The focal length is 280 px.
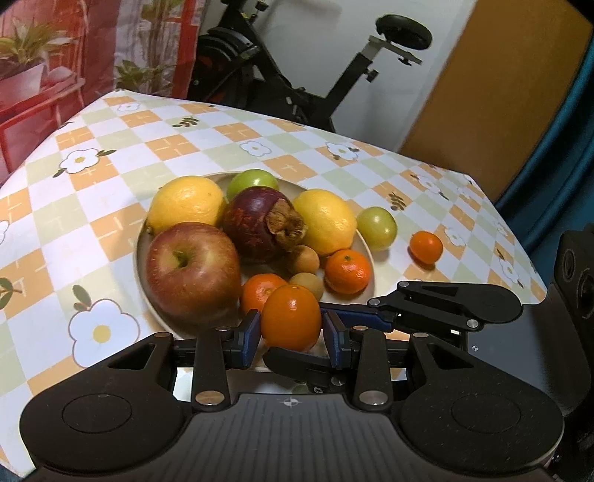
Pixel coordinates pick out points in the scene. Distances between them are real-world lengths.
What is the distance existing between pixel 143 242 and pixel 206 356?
0.450 ft

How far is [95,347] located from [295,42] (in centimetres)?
140.3

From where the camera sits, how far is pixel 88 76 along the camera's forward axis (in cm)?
53.2

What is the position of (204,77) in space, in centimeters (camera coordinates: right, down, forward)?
(-38.8, -76.2, 101.4)

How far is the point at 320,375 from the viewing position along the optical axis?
12.1 centimetres

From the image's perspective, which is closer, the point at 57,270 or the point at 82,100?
the point at 57,270

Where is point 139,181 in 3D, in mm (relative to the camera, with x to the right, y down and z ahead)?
(-163, -73, 257)

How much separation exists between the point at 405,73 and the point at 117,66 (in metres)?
1.142

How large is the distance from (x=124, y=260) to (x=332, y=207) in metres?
0.176

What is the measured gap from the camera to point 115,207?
0.738ft

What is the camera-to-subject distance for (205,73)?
1001 millimetres

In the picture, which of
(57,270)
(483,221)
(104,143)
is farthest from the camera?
(483,221)

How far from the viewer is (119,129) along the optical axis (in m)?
0.314

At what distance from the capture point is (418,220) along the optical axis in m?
0.368

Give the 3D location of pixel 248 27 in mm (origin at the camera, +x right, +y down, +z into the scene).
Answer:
(-172, -885, 833)

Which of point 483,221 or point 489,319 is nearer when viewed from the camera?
point 489,319

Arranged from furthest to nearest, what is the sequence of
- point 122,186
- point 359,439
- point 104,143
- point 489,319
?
1. point 104,143
2. point 122,186
3. point 489,319
4. point 359,439

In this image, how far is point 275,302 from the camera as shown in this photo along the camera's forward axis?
0.485 feet

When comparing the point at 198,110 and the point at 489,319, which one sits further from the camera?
the point at 198,110

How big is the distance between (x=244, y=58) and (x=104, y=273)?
105.6 centimetres

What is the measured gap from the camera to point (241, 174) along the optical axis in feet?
0.786

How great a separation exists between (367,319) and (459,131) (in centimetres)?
64.8

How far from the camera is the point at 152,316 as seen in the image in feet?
0.574
